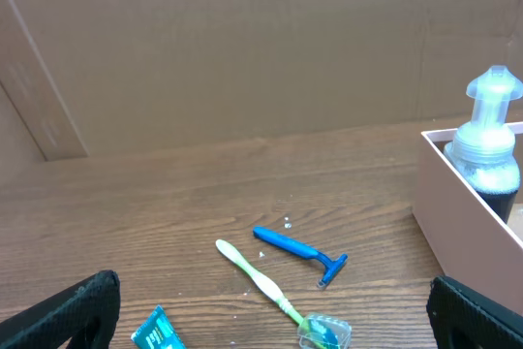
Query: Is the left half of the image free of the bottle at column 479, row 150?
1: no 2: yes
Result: 2: yes
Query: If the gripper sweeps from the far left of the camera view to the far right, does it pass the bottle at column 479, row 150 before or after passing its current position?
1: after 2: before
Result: 1: after
